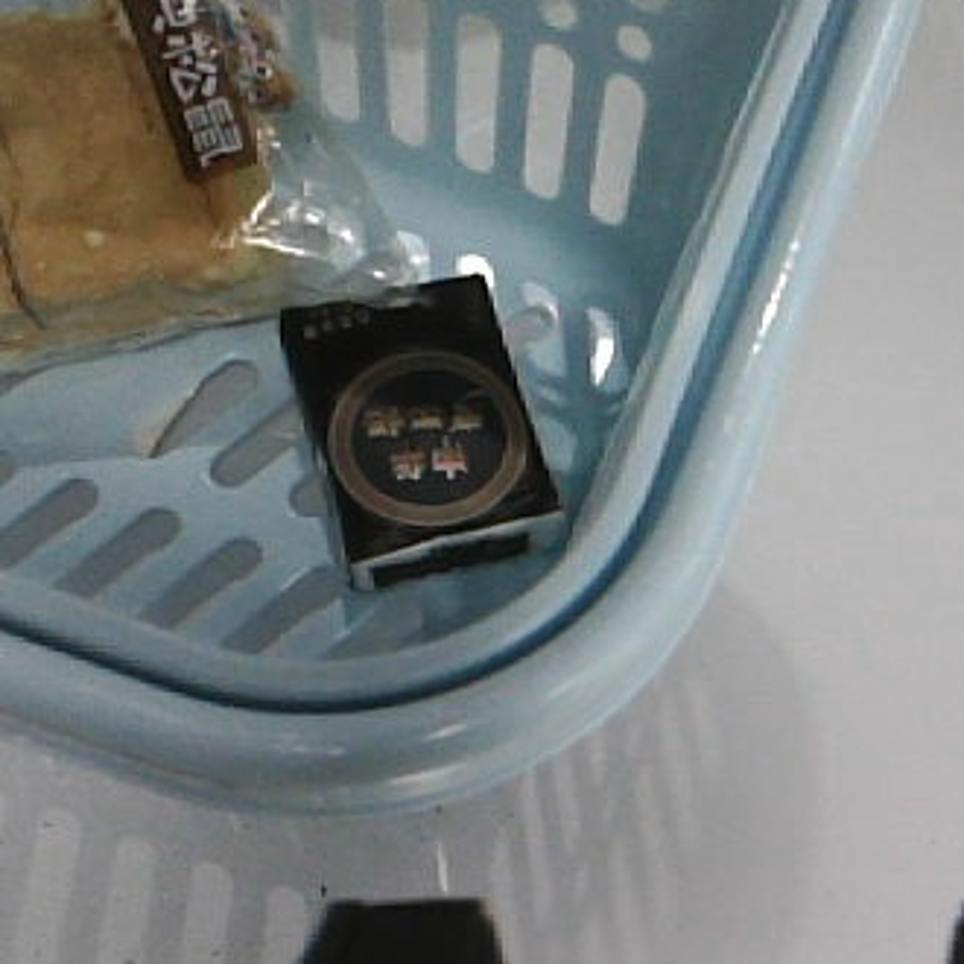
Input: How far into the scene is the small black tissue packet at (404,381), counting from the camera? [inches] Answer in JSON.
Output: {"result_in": 14.6}
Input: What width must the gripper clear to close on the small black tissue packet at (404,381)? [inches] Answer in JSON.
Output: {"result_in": 2.1}
